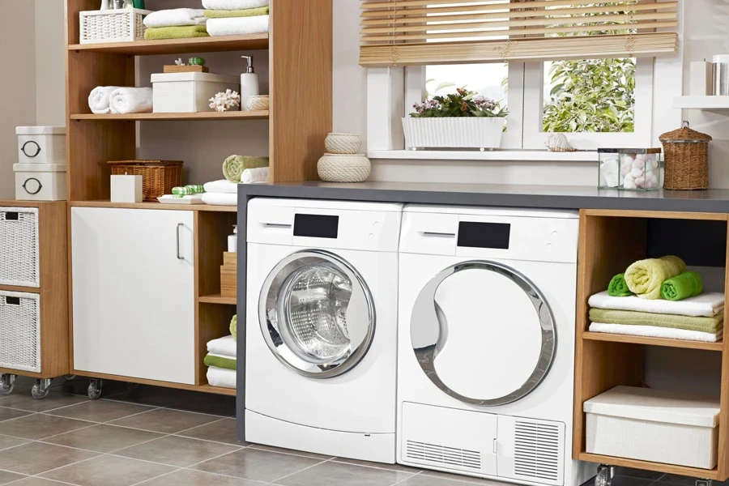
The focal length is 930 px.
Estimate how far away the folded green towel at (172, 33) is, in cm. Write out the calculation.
Endpoints: (144, 34), (206, 30)
Physical size ~ 24.0 cm
Apparent size = sqrt((206 - 144)**2 + (34 - 30)**2) = 62 px
Distance from the camera = focal length * physical size / apparent size = 930 * 24.0 / 62 = 360.0 cm
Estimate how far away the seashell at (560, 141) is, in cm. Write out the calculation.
Endpoints: (547, 148), (576, 149)
Physical size ~ 10.6 cm
Apparent size = sqrt((576 - 547)**2 + (149 - 148)**2) = 29 px
Distance from the camera = focal length * physical size / apparent size = 930 * 10.6 / 29 = 339.9 cm
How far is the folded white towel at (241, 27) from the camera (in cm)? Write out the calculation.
Endpoints: (206, 28), (269, 23)
Physical size ~ 23.3 cm
Apparent size = sqrt((269 - 206)**2 + (28 - 23)**2) = 63 px
Distance from the camera = focal length * physical size / apparent size = 930 * 23.3 / 63 = 344.0 cm
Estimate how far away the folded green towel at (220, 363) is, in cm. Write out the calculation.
Endpoints: (203, 359), (236, 364)
Physical size ~ 12.2 cm
Apparent size = sqrt((236 - 203)**2 + (364 - 359)**2) = 33 px
Distance from the camera = focal length * physical size / apparent size = 930 * 12.2 / 33 = 343.8 cm
